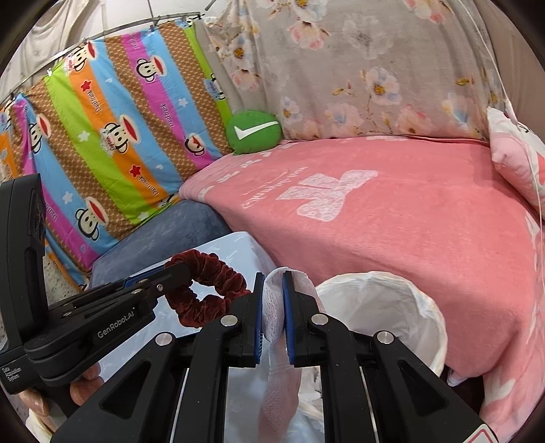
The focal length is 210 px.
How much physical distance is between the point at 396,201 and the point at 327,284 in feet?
0.845

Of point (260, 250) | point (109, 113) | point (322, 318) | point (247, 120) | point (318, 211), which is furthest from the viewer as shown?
point (247, 120)

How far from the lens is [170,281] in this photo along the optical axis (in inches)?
5.58

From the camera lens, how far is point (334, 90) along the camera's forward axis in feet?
2.628

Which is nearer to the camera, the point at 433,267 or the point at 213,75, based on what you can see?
the point at 433,267

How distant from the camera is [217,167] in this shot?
117.6 cm

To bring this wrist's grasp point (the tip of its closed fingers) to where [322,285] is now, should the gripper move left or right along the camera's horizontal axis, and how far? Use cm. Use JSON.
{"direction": "right", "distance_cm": 7.9}

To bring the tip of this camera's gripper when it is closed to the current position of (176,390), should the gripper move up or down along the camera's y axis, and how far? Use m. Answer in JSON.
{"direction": "down", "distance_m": 0.018}

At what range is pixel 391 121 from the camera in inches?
28.52

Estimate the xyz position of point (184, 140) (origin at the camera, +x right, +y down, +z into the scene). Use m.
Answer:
(-0.508, -0.504, 1.042)

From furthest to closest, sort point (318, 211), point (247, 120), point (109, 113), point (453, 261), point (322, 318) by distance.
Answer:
point (247, 120)
point (109, 113)
point (318, 211)
point (453, 261)
point (322, 318)

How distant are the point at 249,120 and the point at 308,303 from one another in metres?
1.356

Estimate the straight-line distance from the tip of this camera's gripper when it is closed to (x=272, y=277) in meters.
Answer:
0.020

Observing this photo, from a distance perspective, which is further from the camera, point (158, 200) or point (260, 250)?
point (158, 200)

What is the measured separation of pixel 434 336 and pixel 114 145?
132.7 cm

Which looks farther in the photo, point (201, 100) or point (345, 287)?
point (201, 100)

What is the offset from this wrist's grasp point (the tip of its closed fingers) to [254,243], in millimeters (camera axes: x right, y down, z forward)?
(-55, 1, 448)

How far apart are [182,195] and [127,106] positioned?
628 mm

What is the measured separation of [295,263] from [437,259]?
34.7cm

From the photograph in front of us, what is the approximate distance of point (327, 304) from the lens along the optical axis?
35.1 cm

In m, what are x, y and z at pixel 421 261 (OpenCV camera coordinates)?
(0.238, 0.051, 0.278)

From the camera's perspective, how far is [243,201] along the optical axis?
0.669 m

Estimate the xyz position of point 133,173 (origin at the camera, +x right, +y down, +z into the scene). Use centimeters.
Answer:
(-74.8, -29.8, 91.1)

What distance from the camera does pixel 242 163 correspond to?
1090mm

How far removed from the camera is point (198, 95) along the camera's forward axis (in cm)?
104.4

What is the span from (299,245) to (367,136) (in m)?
0.722

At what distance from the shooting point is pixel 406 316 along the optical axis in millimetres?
293
